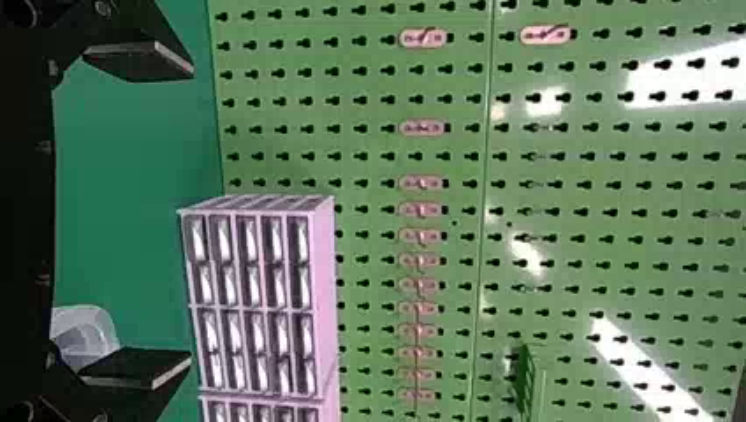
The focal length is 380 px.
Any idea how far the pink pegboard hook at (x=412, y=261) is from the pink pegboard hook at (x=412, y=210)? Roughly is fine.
101 millimeters
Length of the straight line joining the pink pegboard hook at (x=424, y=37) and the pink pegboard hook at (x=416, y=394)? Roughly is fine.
699 millimeters
